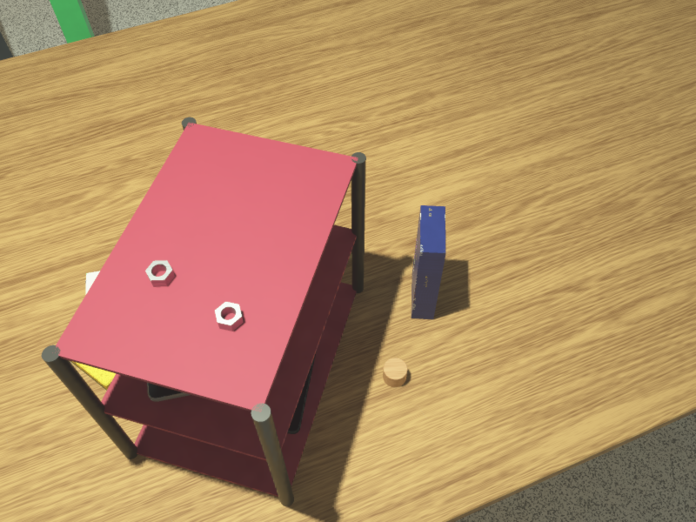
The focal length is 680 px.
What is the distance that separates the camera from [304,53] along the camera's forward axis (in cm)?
143.7

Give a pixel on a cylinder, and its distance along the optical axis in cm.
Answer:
[394, 372], 98.9 cm

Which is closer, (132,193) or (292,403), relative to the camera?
(292,403)

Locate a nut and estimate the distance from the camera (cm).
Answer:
(225,311), 72.0 cm

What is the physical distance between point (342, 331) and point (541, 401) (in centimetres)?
31.3

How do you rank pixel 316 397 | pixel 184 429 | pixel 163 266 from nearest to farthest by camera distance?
pixel 163 266, pixel 184 429, pixel 316 397

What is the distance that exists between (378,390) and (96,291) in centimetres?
44.2

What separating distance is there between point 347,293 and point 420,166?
309 millimetres

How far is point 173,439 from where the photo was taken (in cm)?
95.8

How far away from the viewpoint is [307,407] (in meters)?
0.983

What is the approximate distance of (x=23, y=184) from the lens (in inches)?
48.73

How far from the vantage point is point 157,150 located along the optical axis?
4.208 feet

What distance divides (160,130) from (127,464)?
0.651 metres

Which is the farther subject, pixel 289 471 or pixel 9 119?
pixel 9 119

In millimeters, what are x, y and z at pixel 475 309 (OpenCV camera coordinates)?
(202, 77, 1080)

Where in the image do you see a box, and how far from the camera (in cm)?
(428, 261), 93.8 cm

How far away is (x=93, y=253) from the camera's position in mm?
1148

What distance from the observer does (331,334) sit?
3.445 ft

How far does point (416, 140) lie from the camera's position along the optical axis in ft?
4.233

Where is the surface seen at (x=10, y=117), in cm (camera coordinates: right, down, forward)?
(-66.4, -28.1, 133.5)
